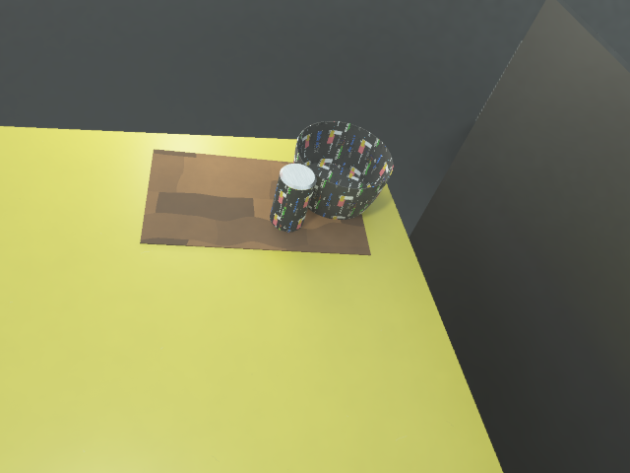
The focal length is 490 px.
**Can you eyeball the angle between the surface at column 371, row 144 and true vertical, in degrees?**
about 3°

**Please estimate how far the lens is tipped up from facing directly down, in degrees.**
about 42°

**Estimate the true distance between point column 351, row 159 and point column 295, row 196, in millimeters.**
about 261 mm

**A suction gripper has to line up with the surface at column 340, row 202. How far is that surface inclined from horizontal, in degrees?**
about 83°

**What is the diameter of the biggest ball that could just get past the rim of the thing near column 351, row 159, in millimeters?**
about 192 mm

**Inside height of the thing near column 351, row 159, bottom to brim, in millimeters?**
about 100 mm

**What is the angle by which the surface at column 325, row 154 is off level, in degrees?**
about 76°

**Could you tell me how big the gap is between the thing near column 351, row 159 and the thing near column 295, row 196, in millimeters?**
about 9 mm

